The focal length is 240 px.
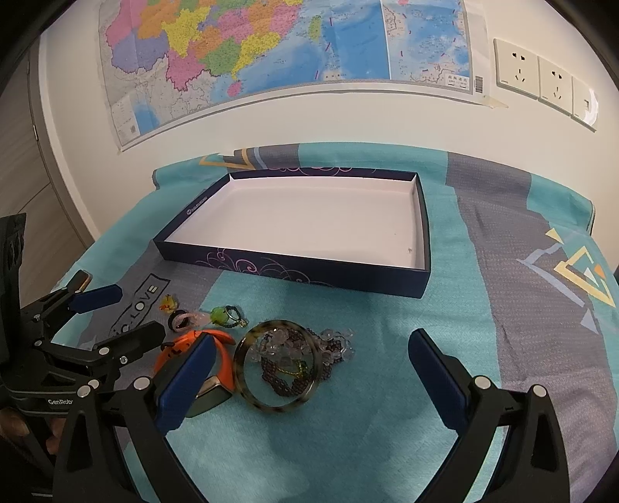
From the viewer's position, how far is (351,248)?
0.227 m

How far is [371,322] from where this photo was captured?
0.168 metres

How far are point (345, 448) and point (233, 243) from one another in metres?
0.230

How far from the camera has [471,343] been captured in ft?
0.452

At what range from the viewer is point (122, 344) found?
0.333 ft

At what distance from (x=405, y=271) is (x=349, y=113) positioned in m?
0.304

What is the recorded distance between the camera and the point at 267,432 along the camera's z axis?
0.390 ft

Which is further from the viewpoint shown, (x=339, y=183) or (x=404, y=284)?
(x=339, y=183)

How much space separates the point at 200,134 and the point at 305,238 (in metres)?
0.398

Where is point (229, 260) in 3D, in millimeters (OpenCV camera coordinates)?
(-76, -6, 215)

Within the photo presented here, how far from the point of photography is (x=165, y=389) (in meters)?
0.062

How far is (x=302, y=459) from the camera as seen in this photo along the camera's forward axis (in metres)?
0.104

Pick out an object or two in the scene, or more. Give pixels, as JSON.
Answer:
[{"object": "tortoiseshell bangle", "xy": [279, 404]}]

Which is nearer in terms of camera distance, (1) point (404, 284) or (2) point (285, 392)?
(2) point (285, 392)

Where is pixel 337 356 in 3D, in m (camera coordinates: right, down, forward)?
(0.017, 0.059, 0.149)

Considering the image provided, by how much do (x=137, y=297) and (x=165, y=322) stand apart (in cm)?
6.9

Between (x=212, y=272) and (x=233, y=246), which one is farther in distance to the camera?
(x=233, y=246)

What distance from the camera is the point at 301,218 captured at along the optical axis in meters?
0.276
